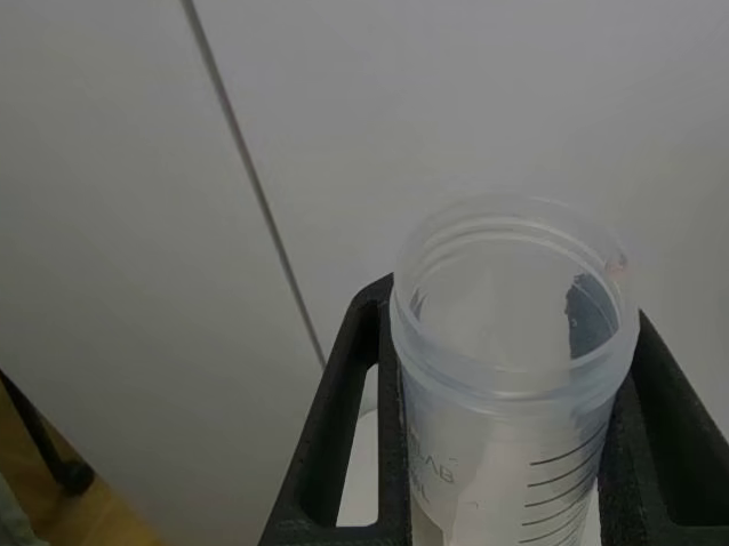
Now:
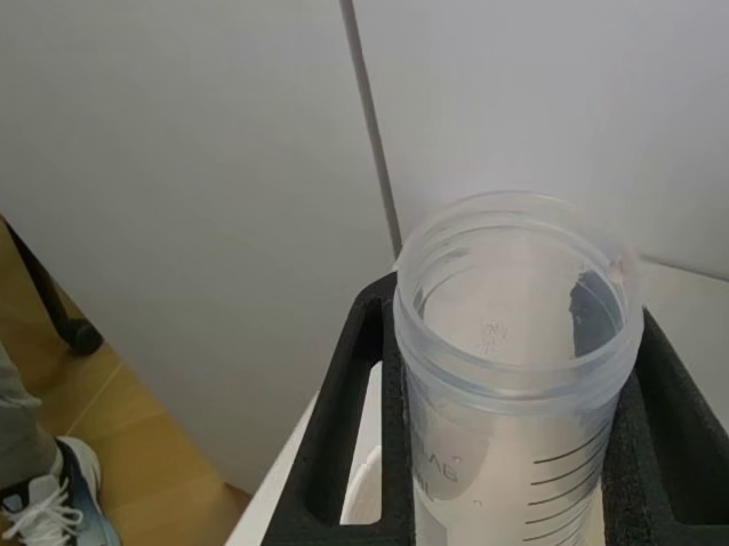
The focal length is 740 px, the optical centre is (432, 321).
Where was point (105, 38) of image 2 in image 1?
[129, 300]
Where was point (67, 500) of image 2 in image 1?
out of view
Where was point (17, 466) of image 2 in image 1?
out of view
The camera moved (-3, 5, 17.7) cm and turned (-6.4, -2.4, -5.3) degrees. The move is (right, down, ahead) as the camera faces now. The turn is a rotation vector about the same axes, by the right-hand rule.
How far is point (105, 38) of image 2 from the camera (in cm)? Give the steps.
Match in image 1: (129, 300)
Lens distortion: small
With the camera's turn undone = (129, 300) rotated by (6.4, 2.4, 5.3) degrees = (168, 191)
Parallax in y = 191 − 38 = 153 px
Pixels from centre = 191 − 321 = -130 px
Depth = (focal length × move down − pixels from centre × move ahead) / parallax = (740 × 5 − (-130) × 17.7) / 153 = (3700 − (-2301)) / 153 = 6001 / 153 = 39.2 cm
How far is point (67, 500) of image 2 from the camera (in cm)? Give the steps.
Match in image 1: out of view, so can't triangulate
Estimated depth ≈ 106.0 cm
